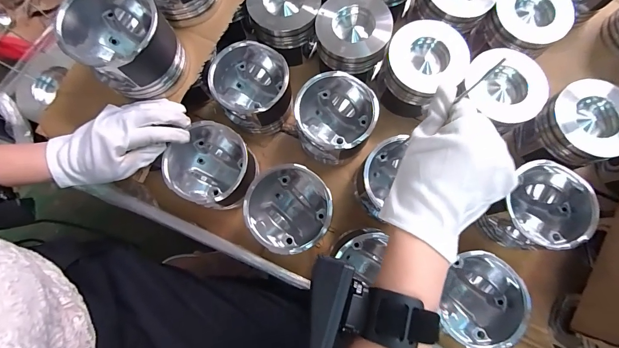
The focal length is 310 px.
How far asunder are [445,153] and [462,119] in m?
0.03

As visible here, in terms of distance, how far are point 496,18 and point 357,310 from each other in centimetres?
49.1

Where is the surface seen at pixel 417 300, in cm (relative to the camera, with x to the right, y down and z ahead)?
(7.4, 8.7, 21.4)

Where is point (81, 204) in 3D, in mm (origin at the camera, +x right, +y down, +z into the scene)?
(-569, 75, 787)

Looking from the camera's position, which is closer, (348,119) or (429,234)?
(429,234)

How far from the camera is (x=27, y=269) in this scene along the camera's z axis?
237mm

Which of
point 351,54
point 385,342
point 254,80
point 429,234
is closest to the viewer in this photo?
point 385,342

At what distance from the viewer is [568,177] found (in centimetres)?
40.4

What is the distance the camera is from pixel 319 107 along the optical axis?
486 mm

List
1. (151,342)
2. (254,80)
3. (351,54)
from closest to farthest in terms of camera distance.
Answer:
1. (151,342)
2. (351,54)
3. (254,80)

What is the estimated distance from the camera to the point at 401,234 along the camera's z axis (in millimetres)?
239

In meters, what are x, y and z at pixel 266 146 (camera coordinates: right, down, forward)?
(-0.070, -0.045, 0.514)

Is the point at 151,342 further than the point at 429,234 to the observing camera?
Yes

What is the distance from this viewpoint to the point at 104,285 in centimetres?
38.6

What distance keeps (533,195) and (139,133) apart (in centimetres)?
53.6

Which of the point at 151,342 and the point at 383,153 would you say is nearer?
the point at 151,342

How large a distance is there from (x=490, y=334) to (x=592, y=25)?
57.3 cm

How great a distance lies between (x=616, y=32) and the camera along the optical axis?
1.764 ft

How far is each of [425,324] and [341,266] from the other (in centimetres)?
6.8

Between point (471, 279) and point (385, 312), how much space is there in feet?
0.89

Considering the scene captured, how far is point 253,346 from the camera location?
36.3 centimetres

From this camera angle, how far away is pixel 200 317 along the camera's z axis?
398mm

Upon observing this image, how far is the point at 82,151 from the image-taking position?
1.247 feet
